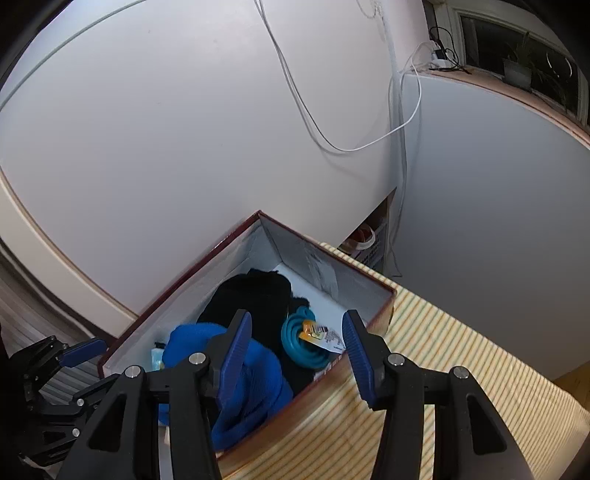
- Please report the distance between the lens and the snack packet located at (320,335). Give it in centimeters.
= 22.9
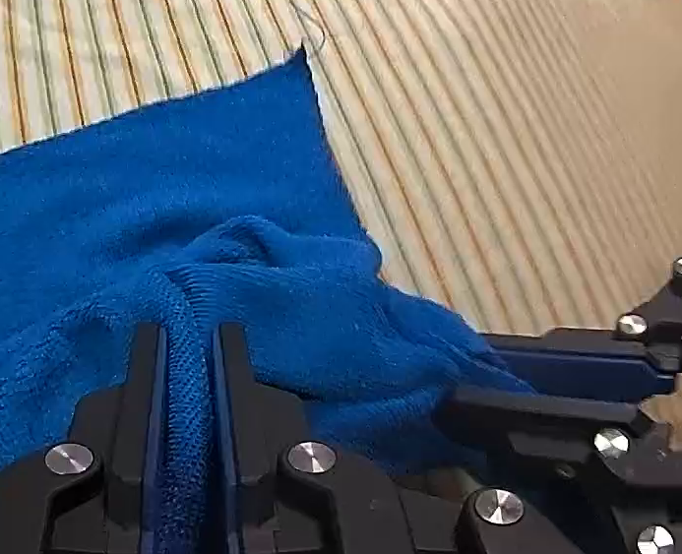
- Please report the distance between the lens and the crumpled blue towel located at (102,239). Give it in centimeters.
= 15.1
